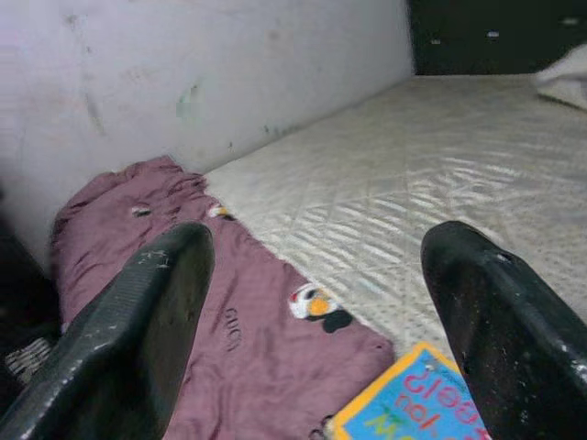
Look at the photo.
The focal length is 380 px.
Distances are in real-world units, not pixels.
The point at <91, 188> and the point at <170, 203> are 0.302 meters apart.
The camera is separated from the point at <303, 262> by 0.786 meters.
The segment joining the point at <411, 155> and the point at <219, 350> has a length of 0.772 meters.
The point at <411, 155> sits 1.089 meters from the camera.
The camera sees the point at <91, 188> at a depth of 1.220 meters.
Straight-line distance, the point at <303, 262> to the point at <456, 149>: 0.573 meters.
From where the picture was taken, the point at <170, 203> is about 1.138 meters away.
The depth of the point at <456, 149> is 1.038 meters.
